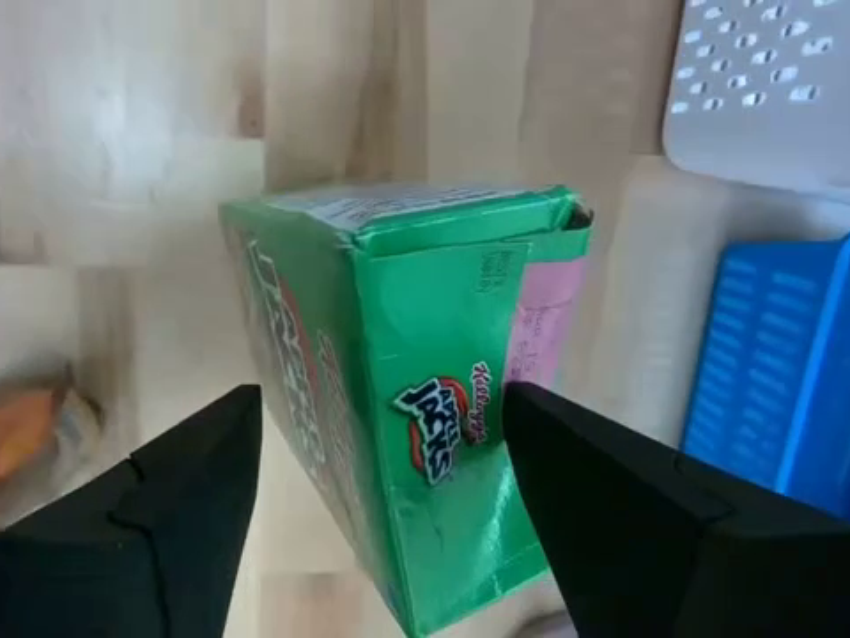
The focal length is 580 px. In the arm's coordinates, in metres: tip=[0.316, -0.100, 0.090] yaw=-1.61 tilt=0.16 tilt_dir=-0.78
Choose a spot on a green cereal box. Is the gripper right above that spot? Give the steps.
Green cereal box: at (397, 426)
Where the gripper would land: (398, 412)
Error right in the picture ~ -0.003 m
Error up in the picture ~ 0.005 m (measured in the arm's xy plane; from this camera angle, the point appears below the landing spot)
Picture right, in the arm's axes = (cos(yaw), sin(yaw)) = (cos(-1.61), sin(-1.61)) = (-0.039, -0.999)
Picture up, in the arm's axes = (-sin(yaw), cos(yaw)) = (0.999, -0.039)
Move = error right * picture right + error up * picture up = -0.003 * (-0.039, -0.999) + 0.005 * (0.999, -0.039) = (0.005, 0.003) m
New position = tip + move = (0.316, -0.100) + (0.005, 0.003) = (0.321, -0.097) m
Length of the move = sqrt(0.005**2 + 0.003**2) = 0.006 m
Lined up (within 0.02 m)? 0.006 < 0.02, so yes
